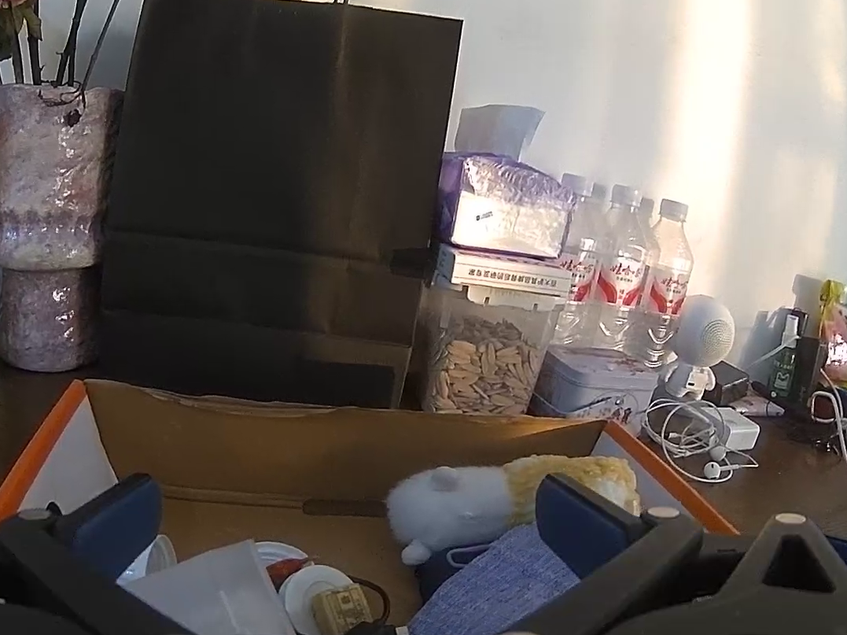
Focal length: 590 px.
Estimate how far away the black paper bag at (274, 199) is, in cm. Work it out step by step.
Physical size ≈ 25.0 cm
Edges: (113, 175), (431, 223)
Size in the image = √((431 - 113)² + (223 - 175)²) = 322 px
Depth = focal length × physical size / size in the image = 590 × 25.0 / 322 = 45.8 cm
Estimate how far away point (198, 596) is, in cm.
15.9
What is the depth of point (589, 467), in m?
0.266
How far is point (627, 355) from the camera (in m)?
0.544
